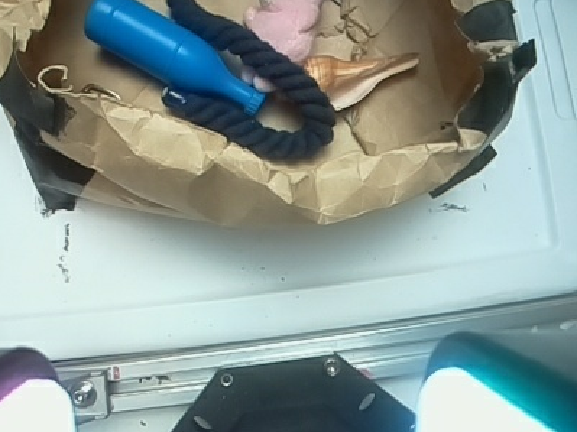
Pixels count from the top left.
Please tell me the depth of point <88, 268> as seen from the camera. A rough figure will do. About 285 millimetres from the camera.
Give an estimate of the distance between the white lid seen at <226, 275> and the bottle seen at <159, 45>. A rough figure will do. About 141 millimetres, straight-line.
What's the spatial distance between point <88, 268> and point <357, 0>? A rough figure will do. Roughly 239 millimetres in a straight line.
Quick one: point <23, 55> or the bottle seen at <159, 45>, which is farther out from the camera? The bottle seen at <159, 45> lies farther out.
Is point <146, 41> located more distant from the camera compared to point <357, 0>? No.
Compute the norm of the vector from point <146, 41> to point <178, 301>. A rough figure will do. Estimated: 155 millimetres.
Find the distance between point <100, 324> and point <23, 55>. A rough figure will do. Straight line: 164 millimetres.
